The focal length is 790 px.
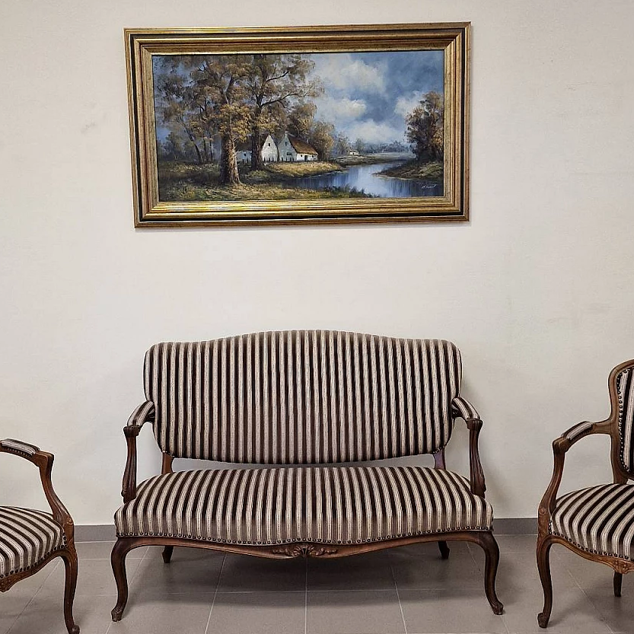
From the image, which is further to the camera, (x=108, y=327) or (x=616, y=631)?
(x=108, y=327)

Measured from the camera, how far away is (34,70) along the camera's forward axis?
3.87 metres

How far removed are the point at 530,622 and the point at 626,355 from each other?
1.53m

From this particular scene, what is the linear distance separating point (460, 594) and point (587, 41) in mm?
2687

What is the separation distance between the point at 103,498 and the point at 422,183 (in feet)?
7.65

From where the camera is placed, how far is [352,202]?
3.99 m

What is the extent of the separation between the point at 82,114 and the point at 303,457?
2007 millimetres

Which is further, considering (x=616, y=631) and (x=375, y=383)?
(x=375, y=383)

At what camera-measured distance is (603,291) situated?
4.06 m

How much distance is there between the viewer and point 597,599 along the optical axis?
3.44 meters

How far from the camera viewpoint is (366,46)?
3.90 m

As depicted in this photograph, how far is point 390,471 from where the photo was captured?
362cm

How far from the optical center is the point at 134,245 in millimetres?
4000

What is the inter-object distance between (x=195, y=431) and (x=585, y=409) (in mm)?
2003

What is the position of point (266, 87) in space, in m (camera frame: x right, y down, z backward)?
(-0.25, -1.15, -3.93)

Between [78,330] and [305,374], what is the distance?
3.98 ft

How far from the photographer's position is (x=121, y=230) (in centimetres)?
399

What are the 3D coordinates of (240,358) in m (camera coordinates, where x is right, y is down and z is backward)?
(-0.37, 0.20, -3.83)

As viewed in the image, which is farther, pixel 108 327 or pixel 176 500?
pixel 108 327

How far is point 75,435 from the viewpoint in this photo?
4118 mm

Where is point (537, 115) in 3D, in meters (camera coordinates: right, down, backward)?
(1.09, -1.00, -3.95)
